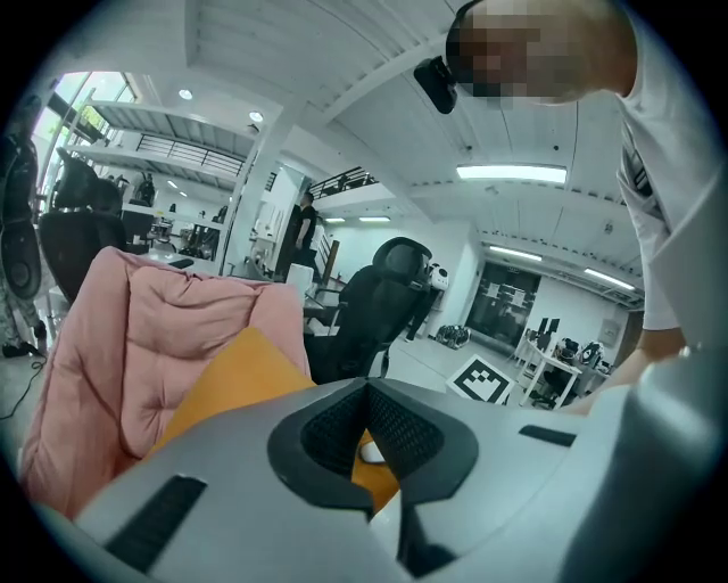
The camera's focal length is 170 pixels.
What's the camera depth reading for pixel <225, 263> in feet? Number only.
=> 5.1
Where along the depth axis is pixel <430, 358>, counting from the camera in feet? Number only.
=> 8.7
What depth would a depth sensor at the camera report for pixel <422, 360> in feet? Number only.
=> 8.2
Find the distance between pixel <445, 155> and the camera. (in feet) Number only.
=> 6.0
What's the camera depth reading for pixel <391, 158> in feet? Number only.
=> 7.6
